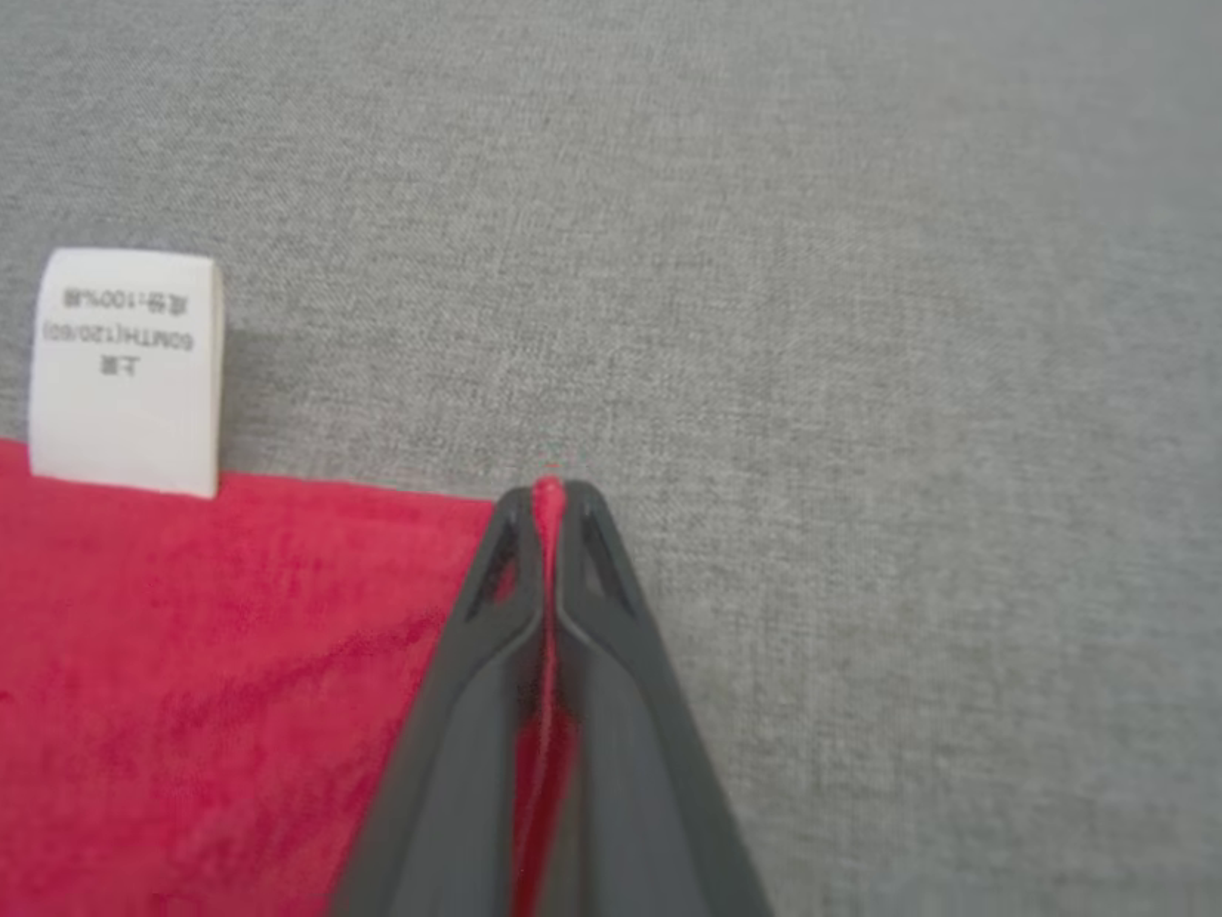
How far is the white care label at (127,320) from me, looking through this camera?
0.094 meters.
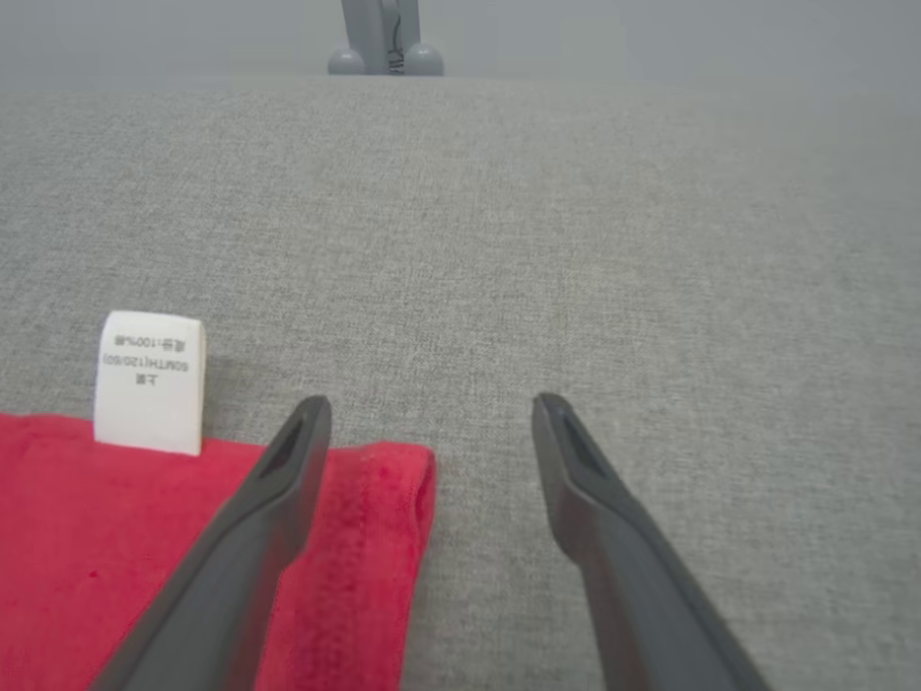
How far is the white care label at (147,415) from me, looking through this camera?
0.117 meters.
